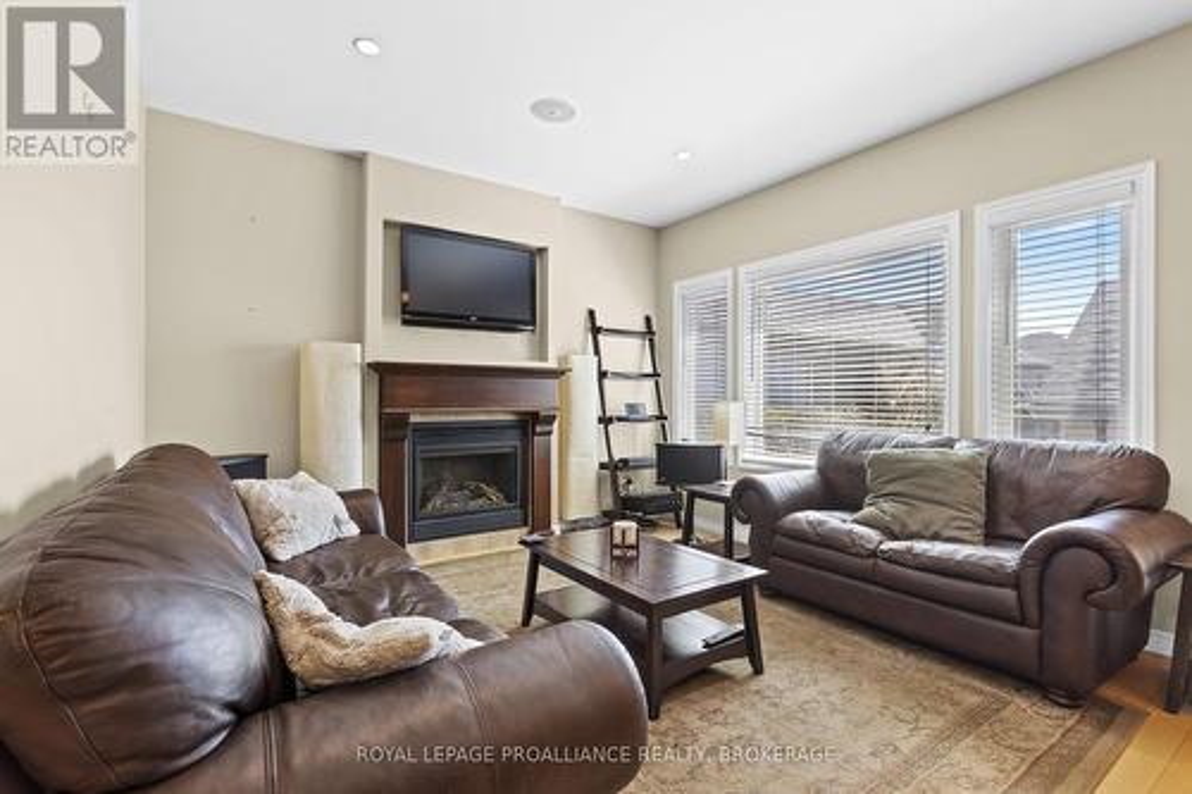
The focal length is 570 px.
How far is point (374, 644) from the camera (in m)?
0.98
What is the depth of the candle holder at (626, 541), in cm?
256.1
